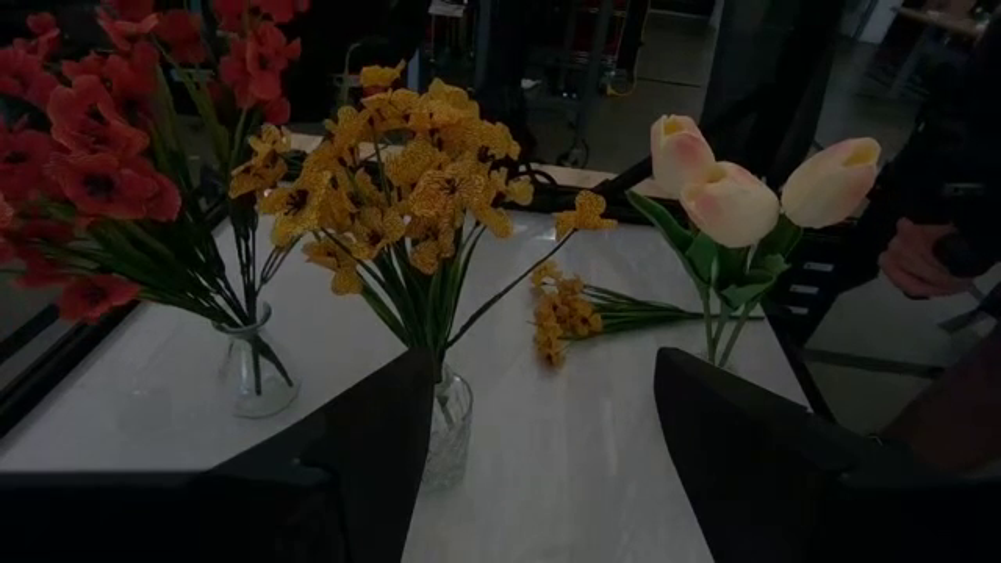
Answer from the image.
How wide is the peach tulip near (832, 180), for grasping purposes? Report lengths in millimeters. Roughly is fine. Approximately 29 mm.
